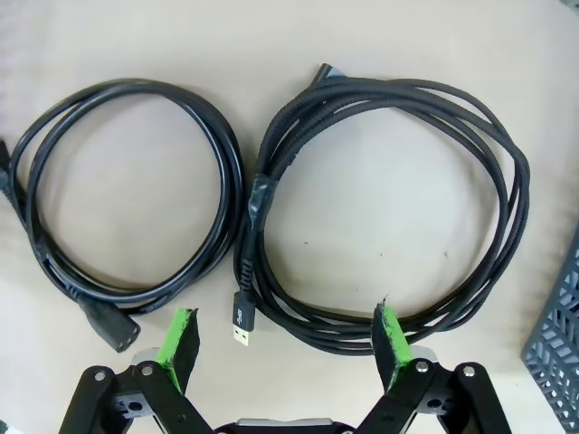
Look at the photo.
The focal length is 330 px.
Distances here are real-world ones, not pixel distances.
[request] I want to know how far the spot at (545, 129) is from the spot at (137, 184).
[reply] 26.6 cm
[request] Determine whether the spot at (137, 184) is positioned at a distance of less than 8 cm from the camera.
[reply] Nope
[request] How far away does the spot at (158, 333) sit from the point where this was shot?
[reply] 21.2 cm
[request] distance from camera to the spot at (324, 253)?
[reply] 19.2 cm
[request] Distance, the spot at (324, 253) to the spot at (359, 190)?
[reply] 4.3 cm
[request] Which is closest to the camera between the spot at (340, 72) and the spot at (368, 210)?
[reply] The spot at (340, 72)
